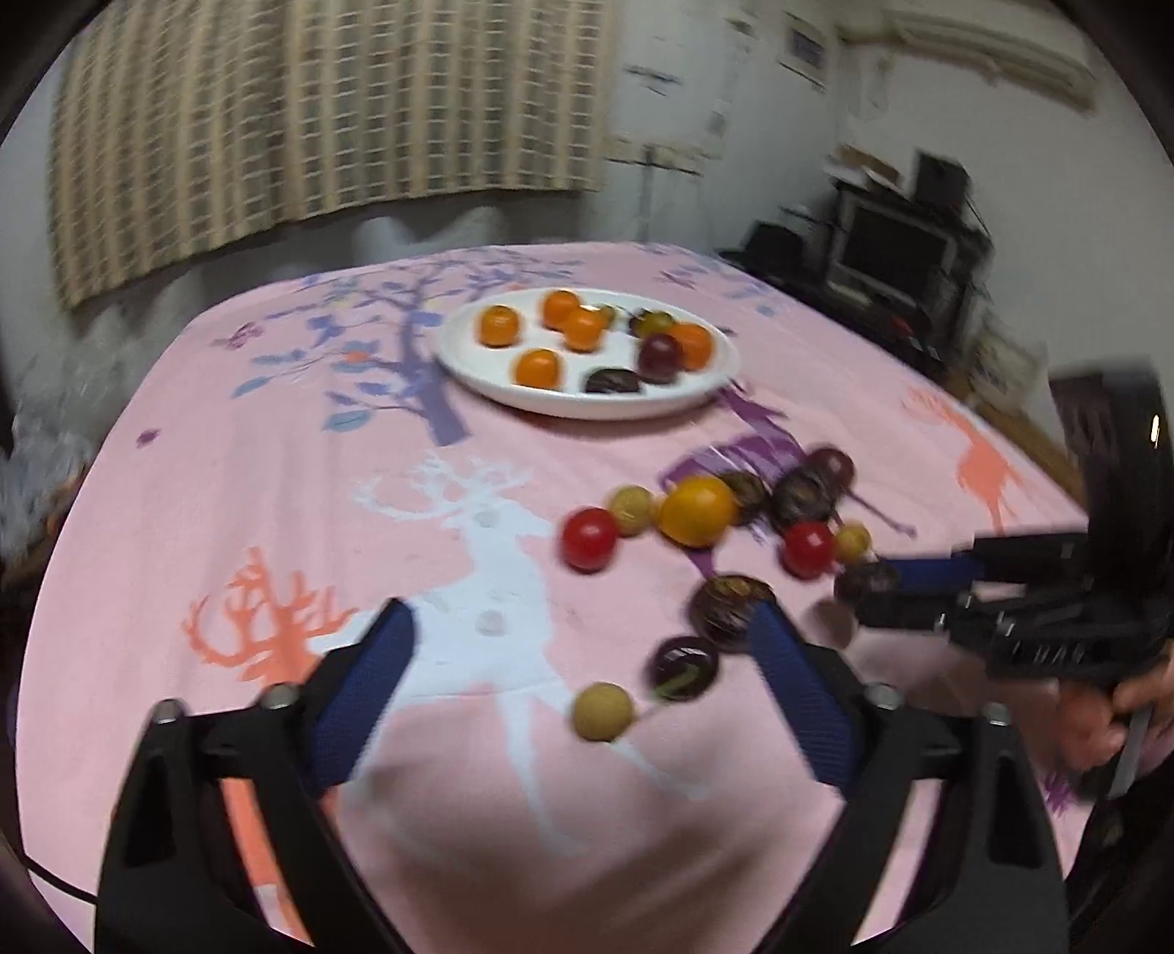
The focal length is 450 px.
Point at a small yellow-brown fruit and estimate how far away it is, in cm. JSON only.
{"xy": [602, 710], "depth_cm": 14.8}
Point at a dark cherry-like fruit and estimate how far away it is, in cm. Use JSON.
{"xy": [684, 666], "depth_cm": 16.1}
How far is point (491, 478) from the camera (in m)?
0.266
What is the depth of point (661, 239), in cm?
124.2
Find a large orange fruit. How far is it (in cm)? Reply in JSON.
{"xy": [695, 511], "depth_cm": 22.2}
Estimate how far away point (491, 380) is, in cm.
28.6
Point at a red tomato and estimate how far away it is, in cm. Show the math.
Pixel: (589, 538)
Opposite edges: (576, 571), (599, 508)
Size in the image = sqrt((599 - 576)^2 + (571 - 508)^2) = 67 px
Actual size: about 3.2 cm
Distance = focal length * actual size / size in the image = 450 * 3.2 / 67 = 21.5 cm
